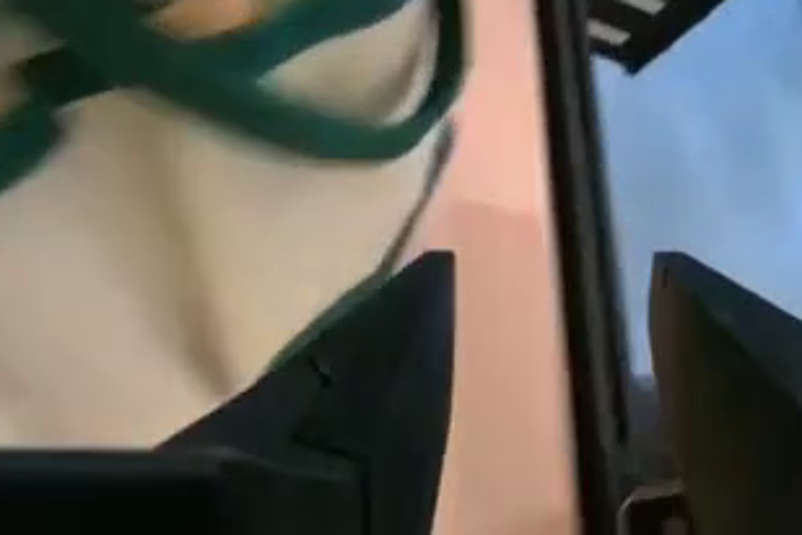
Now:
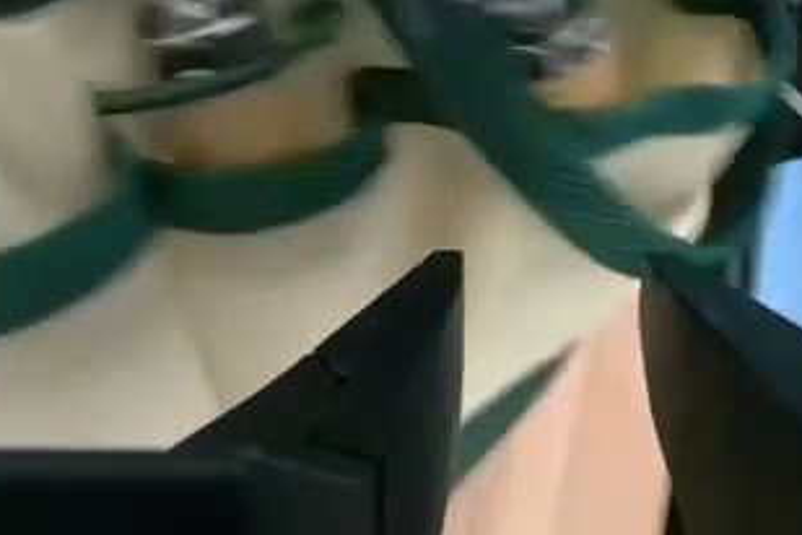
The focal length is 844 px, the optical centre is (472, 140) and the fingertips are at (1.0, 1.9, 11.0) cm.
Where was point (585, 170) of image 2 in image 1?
[268, 86]
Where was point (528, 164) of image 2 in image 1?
[203, 94]
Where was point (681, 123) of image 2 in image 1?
[347, 18]
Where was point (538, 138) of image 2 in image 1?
[200, 69]
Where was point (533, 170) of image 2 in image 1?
[211, 97]
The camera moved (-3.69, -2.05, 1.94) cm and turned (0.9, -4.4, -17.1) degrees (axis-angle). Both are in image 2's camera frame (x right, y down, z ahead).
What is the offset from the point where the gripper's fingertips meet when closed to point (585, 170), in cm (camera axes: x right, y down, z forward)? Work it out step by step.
Same point in image 1: (268, 86)
Lens distortion: small
With the camera's turn undone = (268, 86) rotated by (-0.9, 4.4, 17.1) degrees = (357, 53)
Parallax in x = 357 - 585 = -228 px
Pixels from centre = 357 - 472 = -115 px
Depth = (focal length * move right - pixels from centre * move ahead) / parallax = (844 * (-3.69) - (-115) * 1.94) / (-228) = (-3114.36 - (-223.1)) / (-228) = -2891.26 / (-228) = 12.7 cm
Right of the camera = (x - centre x) * depth / focal length = (585 - 472) * 12.7 / 844 = 1.7 cm
Down from the camera = (y - centre y) * depth / focal length = (170 - 140) * 12.7 / 844 = 0.5 cm
Offset = (right, down, depth) - fingertips = (1.7, 0.5, 12.7) - (1.0, 1.9, 11.0) = (0.7, -1.4, 1.7) cm
Between the fingers? no
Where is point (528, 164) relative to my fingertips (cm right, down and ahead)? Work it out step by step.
Same point in image 1: (203, 94)
Lens distortion: small
With the camera's turn undone = (203, 94) rotated by (-0.9, 4.4, 17.1) degrees = (295, 42)
Parallax in x = 295 - 528 = -233 px
Pixels from centre = 295 - 472 = -177 px
Depth = (focal length * move right - pixels from centre * move ahead) / parallax = (844 * (-3.69) - (-177) * 1.94) / (-233) = (-3114.36 - (-343.38)) / (-233) = -2770.98 / (-233) = 11.9 cm
Right of the camera = (x - centre x) * depth / focal length = (528 - 472) * 11.9 / 844 = 0.8 cm
Down from the camera = (y - centre y) * depth / focal length = (164 - 140) * 11.9 / 844 = 0.3 cm
Offset = (right, down, depth) - fingertips = (0.8, 0.3, 11.9) - (1.0, 1.9, 11.0) = (-0.2, -1.6, 0.9) cm
Between the fingers? maybe
